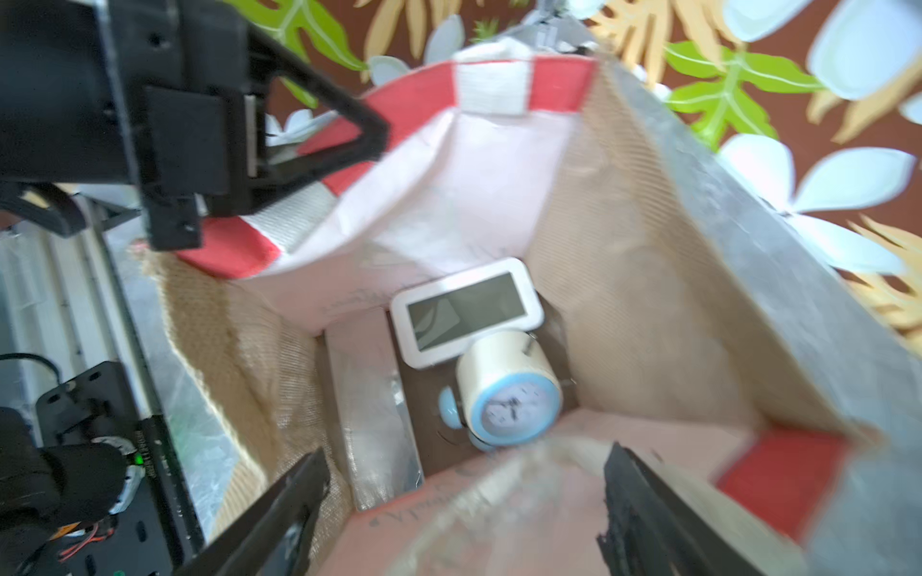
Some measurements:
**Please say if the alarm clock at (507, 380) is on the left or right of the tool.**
right

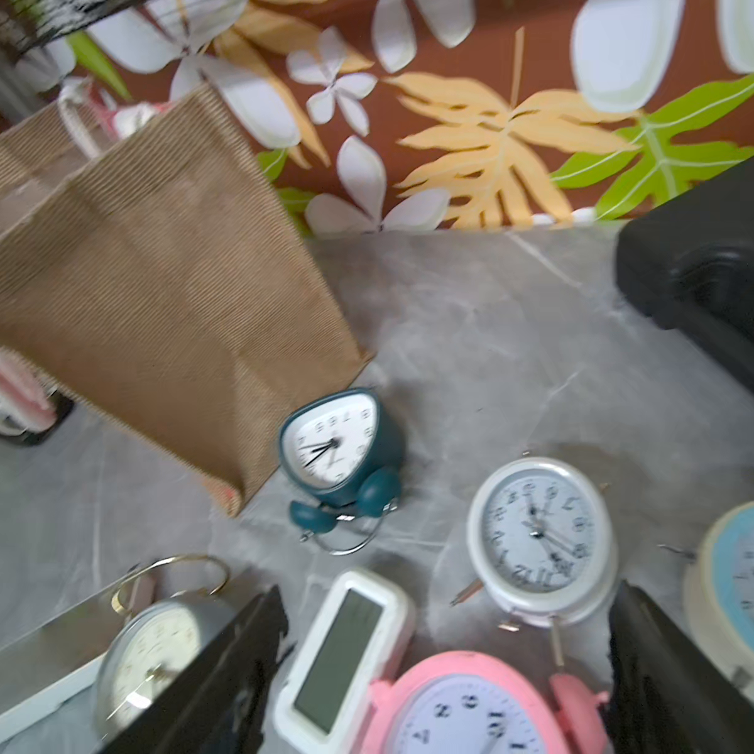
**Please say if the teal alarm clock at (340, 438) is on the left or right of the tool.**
left

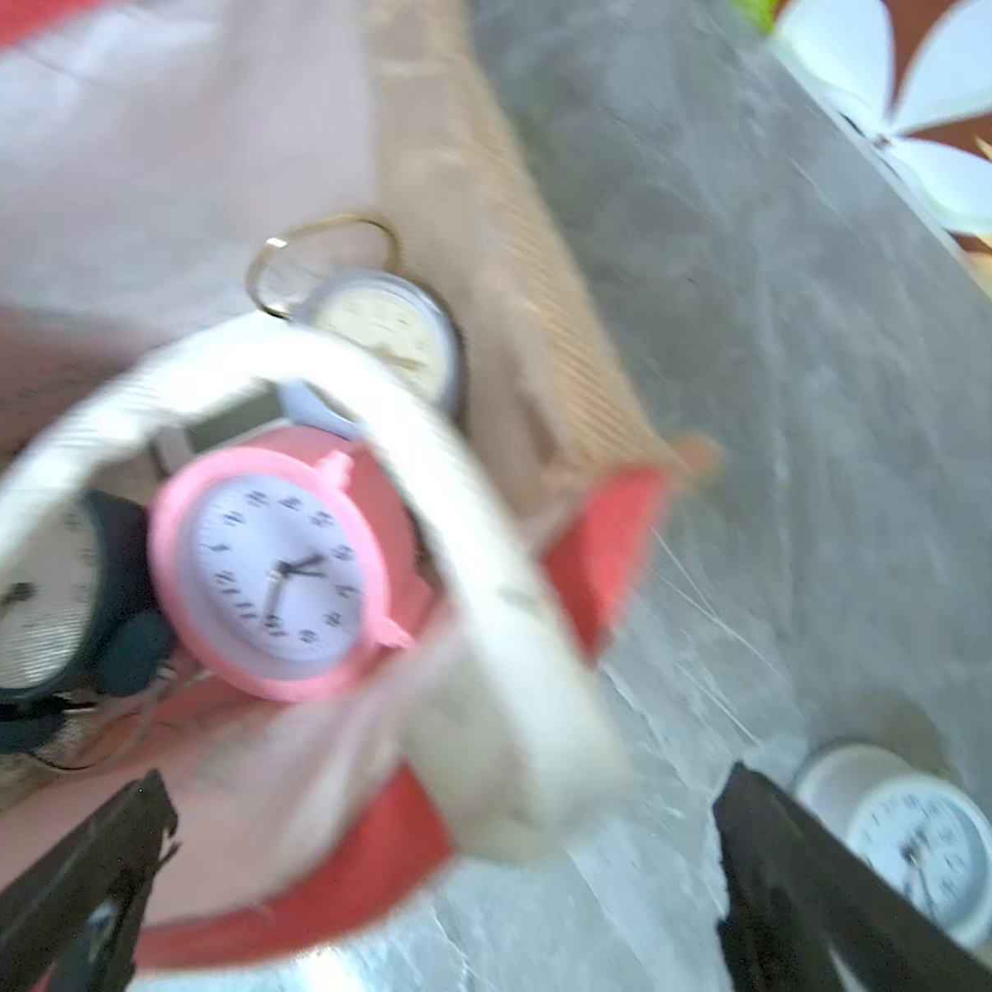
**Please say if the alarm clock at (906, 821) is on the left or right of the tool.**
right

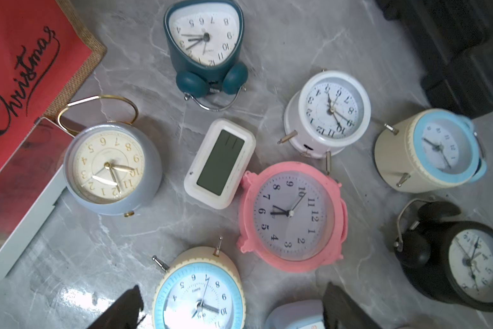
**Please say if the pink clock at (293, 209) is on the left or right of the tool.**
right

